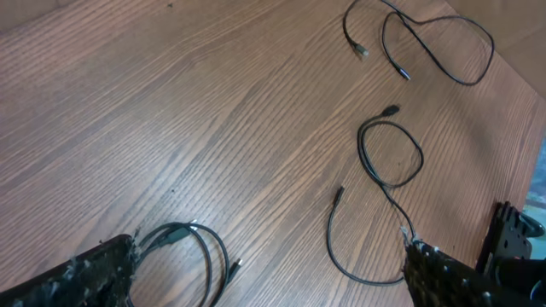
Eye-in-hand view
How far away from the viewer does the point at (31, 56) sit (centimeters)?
Approx. 34.9 centimeters
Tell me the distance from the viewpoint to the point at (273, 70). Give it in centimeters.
Approx. 46.6 centimeters
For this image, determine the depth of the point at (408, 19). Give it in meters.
Approx. 0.638 meters
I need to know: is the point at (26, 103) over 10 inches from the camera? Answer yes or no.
Yes
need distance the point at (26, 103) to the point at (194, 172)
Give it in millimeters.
Approx. 215 millimeters
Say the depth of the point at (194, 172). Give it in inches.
Approx. 14.6 inches
